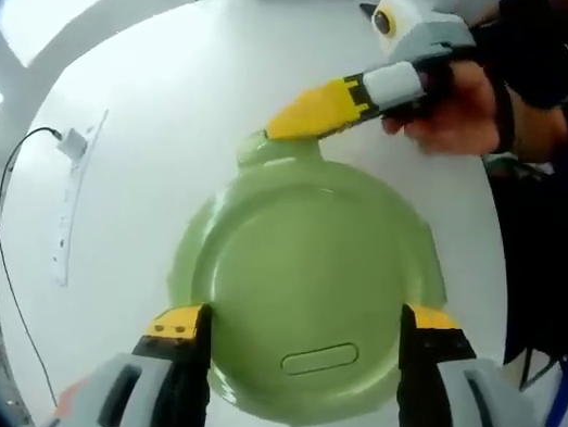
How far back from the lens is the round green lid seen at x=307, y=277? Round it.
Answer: 5 in, roughly.
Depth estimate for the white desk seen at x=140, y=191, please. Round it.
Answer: Close to 9 in.
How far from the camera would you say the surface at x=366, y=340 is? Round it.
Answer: Close to 4 in.
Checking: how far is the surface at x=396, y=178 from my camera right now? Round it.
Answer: Somewhere near 8 in.
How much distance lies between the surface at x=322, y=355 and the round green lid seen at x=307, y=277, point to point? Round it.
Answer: approx 2 in
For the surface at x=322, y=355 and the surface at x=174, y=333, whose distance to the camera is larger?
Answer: The surface at x=322, y=355 is the farther one.
